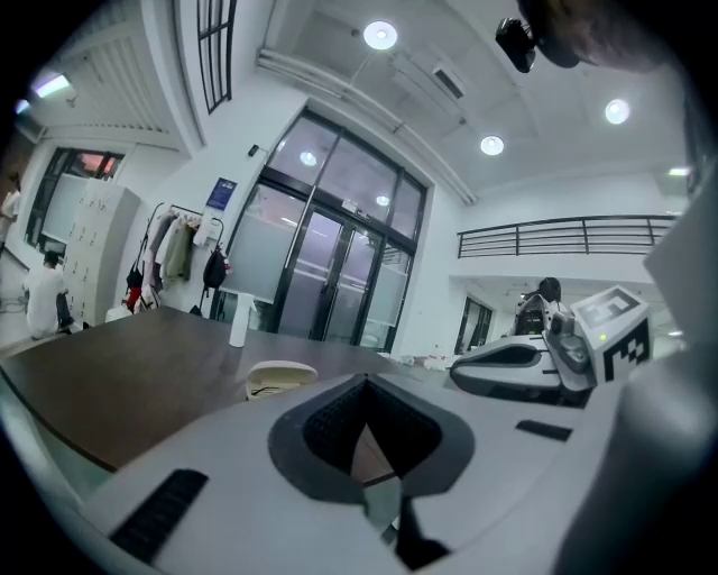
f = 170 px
1. Which has the lower depth value, the surface at (257, 170) or the surface at (339, 331)?
surface at (257, 170)
2. Depth estimate for the surface at (348, 151), please. (Unit: m)
2.95
3. how far is the surface at (269, 272) from the surface at (390, 244) in real life
(Unit: m)
2.42
